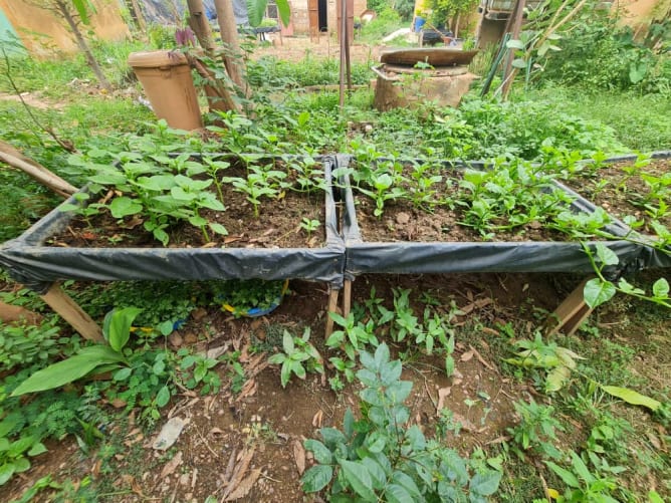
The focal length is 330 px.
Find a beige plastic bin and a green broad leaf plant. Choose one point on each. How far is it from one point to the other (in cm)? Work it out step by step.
Beige plastic bin: pixel (168, 86), depth: about 207.2 cm
Green broad leaf plant: pixel (86, 356), depth: about 104.1 cm
Offset in the image plane: about 140.0 cm
Depth offset = 207.2 - 104.1 = 103.1 cm
Straight-line distance = sqrt(offset in the image plane^2 + depth offset^2) = sqrt(140.0^2 + 103.1^2) = 173.9 cm
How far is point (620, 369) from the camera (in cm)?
124.6
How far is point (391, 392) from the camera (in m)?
0.793
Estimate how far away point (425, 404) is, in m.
1.164
